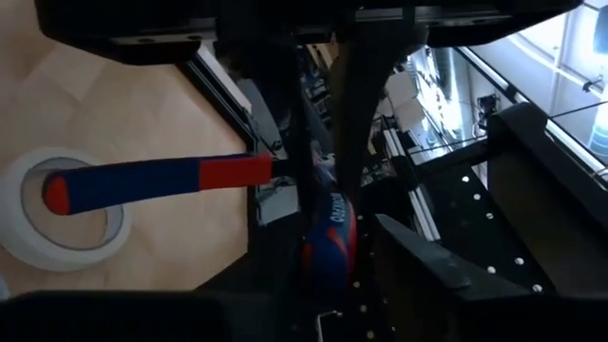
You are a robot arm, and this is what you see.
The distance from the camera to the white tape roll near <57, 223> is 24.2 centimeters.
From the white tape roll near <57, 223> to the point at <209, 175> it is 18.9 centimeters.
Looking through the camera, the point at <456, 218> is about 41.6 centimeters away.
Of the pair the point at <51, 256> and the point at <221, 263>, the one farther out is the point at <221, 263>.
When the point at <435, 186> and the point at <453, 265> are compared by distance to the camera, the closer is the point at <453, 265>.
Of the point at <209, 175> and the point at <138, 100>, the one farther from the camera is the point at <138, 100>.
